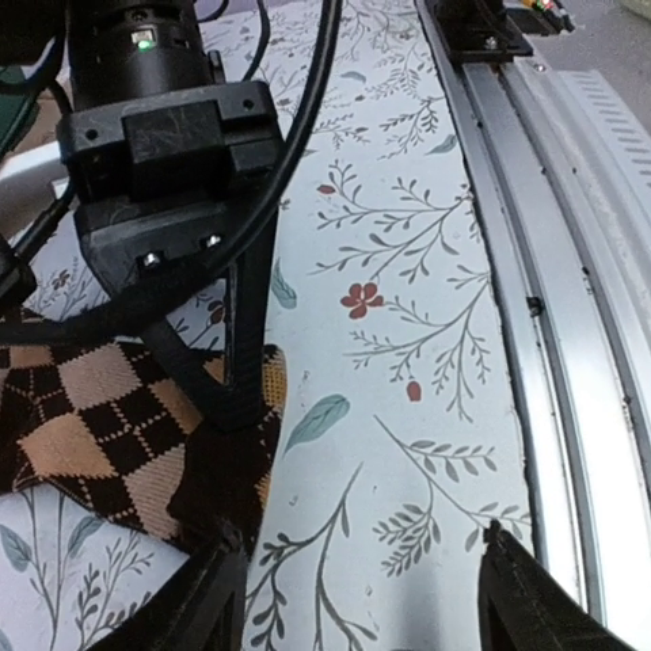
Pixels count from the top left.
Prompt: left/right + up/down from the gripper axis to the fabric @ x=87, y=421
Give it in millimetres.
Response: 113 mm left, 22 mm down.

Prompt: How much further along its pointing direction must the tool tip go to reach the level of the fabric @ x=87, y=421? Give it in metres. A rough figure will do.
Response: ~0.07 m.

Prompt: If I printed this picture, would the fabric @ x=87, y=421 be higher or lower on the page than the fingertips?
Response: Higher.

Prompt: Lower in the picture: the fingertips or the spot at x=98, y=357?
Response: The fingertips.

